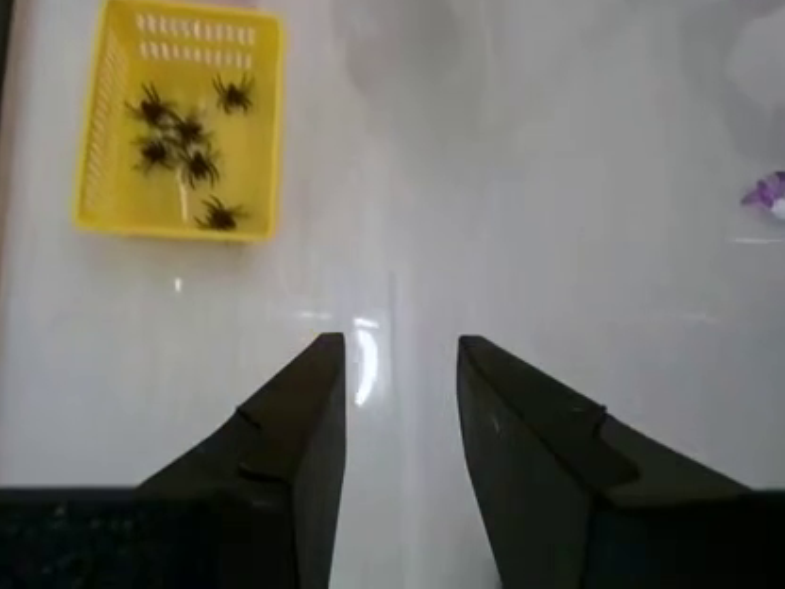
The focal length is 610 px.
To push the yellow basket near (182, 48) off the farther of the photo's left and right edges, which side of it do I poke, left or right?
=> left
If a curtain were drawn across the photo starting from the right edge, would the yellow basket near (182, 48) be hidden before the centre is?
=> no
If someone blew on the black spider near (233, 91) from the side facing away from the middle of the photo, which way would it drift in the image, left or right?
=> right
